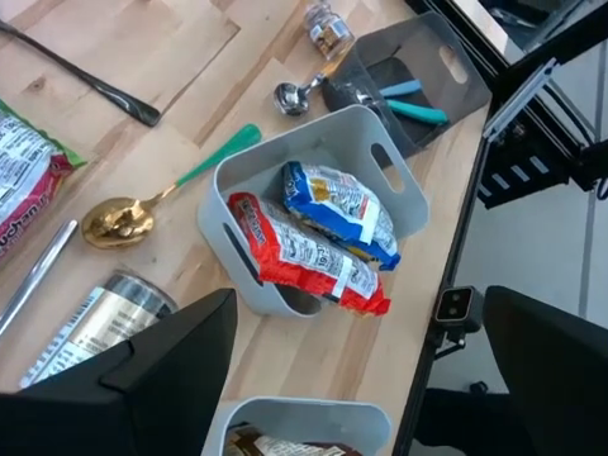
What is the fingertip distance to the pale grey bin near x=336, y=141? 13.7 in
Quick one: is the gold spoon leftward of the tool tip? Yes
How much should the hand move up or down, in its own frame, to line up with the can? Down by 3.2 in
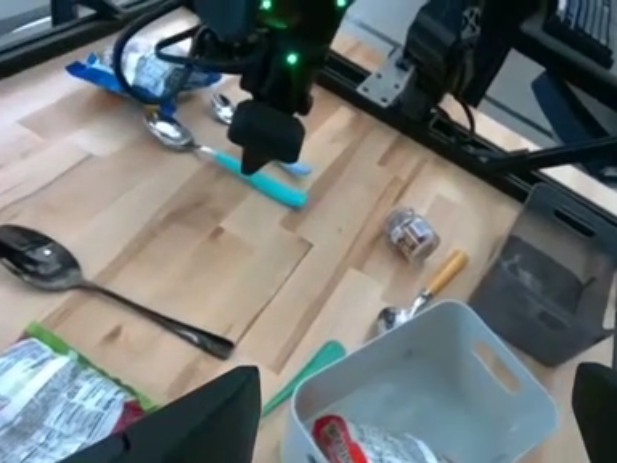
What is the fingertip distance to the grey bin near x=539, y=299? 17.0 in
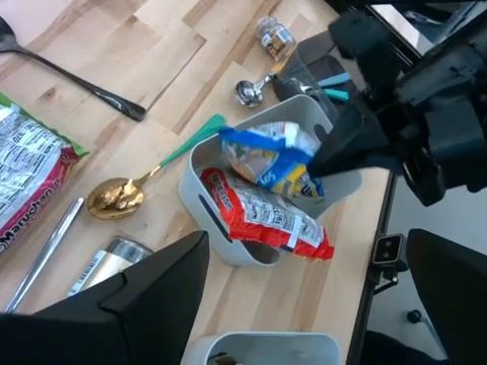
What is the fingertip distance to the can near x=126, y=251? 8.6 in
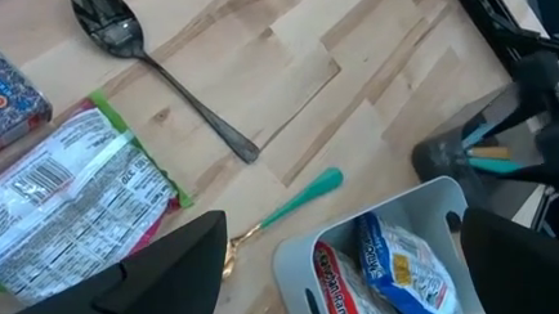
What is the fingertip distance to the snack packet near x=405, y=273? 10.2 in
